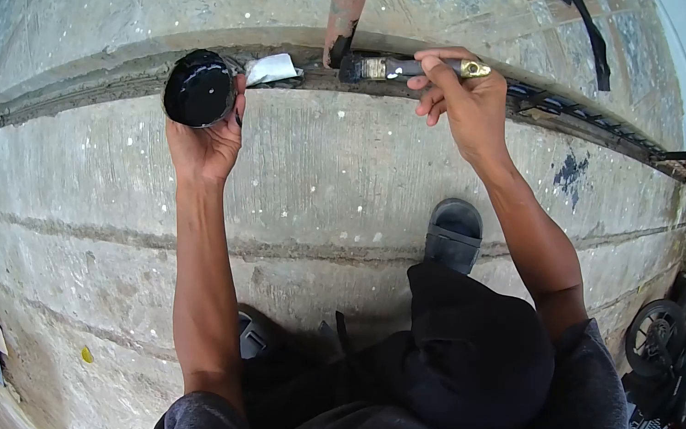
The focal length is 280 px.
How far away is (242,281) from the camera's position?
1.790ft

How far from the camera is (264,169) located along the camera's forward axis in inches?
19.36

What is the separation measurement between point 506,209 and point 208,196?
12.83 inches

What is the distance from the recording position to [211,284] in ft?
0.922

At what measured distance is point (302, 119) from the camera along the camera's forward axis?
47.4 centimetres

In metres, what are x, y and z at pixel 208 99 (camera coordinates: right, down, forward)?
(-0.155, -0.132, 0.281)

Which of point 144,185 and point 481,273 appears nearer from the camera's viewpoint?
point 144,185

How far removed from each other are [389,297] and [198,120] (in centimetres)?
49.6

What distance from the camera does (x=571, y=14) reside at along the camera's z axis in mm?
413

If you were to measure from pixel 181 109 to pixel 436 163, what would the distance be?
446 millimetres

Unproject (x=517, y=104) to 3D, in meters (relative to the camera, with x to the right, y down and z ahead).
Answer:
(0.468, -0.283, 0.604)

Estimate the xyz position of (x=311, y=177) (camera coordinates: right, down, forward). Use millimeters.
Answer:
(-56, -67, 504)

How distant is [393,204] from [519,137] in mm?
335

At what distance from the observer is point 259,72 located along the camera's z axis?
48.8 centimetres

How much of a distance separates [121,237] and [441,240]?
2.228 ft

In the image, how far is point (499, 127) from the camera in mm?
225

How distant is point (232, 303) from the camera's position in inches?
12.05

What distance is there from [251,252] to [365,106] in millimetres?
352

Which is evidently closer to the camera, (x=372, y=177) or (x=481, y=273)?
(x=372, y=177)

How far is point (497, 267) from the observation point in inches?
23.77
